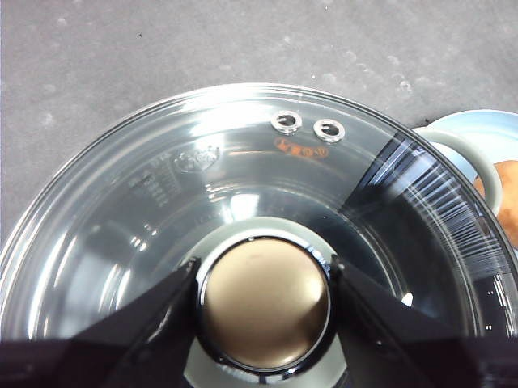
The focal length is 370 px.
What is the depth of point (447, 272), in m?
0.193
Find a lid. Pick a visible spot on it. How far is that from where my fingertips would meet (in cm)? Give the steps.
Where the fingertips would meet: pixel (264, 268), depth: about 13.3 cm
Lid: pixel (213, 158), depth: about 20.8 cm
Forward = object depth - fingertip depth = 20.8 - 13.3 = 7.5 cm
Right of the fingertips: about -2.9 cm
Down from the fingertips: about -4.8 cm
Distance = sqrt(forward^2 + right^2 + down^2) = sqrt(7.5^2 + (-2.9)^2 + (-4.8)^2) = 9.4 cm
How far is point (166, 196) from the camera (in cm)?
21.1
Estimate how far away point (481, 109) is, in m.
0.366
